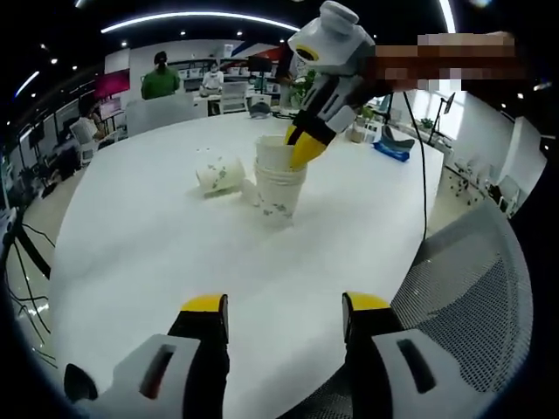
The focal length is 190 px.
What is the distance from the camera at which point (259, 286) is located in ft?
0.679

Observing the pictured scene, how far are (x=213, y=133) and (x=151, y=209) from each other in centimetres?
49.3

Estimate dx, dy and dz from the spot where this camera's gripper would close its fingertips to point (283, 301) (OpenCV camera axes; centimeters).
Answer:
(0.2, 5.5, 7.0)

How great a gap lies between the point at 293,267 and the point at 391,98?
2.338 m

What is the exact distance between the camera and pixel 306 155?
20.3cm

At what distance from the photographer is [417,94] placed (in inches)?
136.07

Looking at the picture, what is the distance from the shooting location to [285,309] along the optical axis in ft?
0.610

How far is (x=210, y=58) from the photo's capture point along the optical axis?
3331mm

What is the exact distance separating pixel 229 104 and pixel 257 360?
123.37 inches

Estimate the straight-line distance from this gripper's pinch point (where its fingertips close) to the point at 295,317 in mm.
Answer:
89

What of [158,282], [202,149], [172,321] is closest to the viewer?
[172,321]

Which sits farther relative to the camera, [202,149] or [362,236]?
[202,149]

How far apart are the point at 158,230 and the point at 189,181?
0.519ft

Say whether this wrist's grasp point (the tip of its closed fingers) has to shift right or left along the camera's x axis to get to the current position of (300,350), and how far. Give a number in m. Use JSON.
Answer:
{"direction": "right", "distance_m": 0.020}

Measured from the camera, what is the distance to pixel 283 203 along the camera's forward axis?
26.4cm

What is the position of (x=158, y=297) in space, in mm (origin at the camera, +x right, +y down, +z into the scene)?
(-153, 107, 169)

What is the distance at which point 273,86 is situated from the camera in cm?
463.6

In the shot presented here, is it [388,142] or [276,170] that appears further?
[388,142]

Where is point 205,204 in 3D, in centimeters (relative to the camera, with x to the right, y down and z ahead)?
(-14.3, -0.9, 31.7)

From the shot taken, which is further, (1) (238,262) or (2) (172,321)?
(1) (238,262)

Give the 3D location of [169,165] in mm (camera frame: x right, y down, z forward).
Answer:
(-317, -123, 435)

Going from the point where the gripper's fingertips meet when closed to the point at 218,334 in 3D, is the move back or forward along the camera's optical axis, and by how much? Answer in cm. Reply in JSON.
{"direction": "back", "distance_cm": 6.1}

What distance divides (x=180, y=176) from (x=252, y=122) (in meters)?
0.600

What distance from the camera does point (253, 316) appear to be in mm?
176

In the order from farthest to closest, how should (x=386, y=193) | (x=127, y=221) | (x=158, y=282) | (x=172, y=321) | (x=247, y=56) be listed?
(x=247, y=56)
(x=386, y=193)
(x=127, y=221)
(x=158, y=282)
(x=172, y=321)

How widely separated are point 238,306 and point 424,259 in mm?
337

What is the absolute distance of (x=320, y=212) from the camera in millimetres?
332
